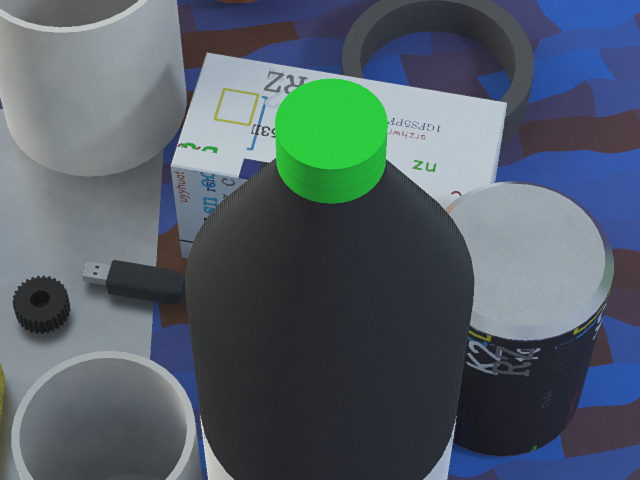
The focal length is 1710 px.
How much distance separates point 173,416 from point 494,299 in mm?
133

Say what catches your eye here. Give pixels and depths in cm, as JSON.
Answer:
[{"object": "gear", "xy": [38, 295], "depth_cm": 77.7}, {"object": "plug", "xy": [137, 281], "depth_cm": 77.6}]

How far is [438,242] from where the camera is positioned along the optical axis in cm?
49.7

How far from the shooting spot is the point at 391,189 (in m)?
0.474

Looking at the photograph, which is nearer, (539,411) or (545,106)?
(539,411)

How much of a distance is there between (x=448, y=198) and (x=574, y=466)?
5.09 inches

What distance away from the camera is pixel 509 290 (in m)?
0.658

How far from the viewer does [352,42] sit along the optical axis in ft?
2.743

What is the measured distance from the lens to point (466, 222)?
67.6cm

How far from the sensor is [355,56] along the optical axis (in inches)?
32.73

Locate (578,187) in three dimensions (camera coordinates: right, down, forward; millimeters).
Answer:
(124, -25, 819)

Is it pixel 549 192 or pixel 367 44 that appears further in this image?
pixel 367 44

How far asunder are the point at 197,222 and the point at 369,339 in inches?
11.56

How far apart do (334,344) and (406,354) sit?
0.075 ft

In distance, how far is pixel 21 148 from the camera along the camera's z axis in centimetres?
82.9

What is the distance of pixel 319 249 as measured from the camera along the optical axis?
46.8 centimetres

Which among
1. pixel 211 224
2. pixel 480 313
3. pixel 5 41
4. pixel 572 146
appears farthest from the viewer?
pixel 572 146

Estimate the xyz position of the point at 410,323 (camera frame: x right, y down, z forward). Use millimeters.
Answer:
(26, 24, 489)
